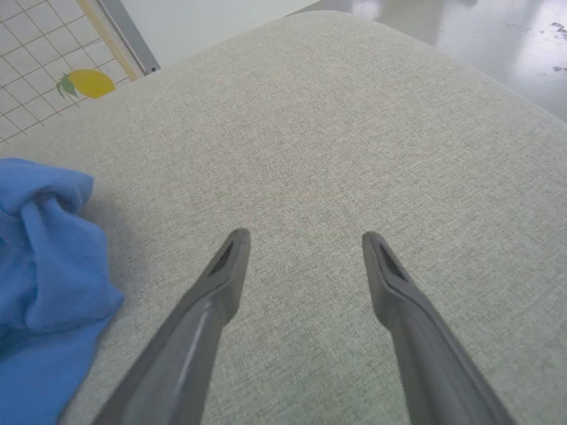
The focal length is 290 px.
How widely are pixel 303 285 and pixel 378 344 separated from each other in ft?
0.14

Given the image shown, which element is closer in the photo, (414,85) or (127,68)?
(414,85)

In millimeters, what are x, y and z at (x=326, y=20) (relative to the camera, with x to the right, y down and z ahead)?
(48, -214, 317)

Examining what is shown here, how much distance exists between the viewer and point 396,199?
165 millimetres

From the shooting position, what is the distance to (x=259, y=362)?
129 millimetres

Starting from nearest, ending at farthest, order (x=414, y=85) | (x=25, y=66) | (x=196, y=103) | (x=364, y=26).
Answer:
(x=414, y=85)
(x=196, y=103)
(x=364, y=26)
(x=25, y=66)

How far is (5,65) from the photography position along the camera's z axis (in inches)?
24.57

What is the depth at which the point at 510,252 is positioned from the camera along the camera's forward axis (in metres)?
0.14

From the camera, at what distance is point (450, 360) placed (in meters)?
0.06

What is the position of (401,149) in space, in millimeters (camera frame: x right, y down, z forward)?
(77, -41, 187)

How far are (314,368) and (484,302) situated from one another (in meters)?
0.08

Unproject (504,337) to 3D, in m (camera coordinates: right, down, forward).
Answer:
(0.093, 0.053, 0.117)

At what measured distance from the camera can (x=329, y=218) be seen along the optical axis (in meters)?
0.16

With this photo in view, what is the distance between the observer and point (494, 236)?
0.14m

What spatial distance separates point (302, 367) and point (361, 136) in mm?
146

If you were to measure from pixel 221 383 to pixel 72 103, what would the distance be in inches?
33.71

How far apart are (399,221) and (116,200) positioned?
181 mm

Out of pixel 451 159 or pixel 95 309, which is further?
pixel 451 159

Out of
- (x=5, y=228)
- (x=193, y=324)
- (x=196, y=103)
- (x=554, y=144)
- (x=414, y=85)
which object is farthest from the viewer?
(x=196, y=103)

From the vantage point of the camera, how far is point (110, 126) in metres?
0.27

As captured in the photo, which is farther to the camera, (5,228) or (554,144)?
(554,144)

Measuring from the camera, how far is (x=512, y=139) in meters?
0.18

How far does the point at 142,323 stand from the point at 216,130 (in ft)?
0.47
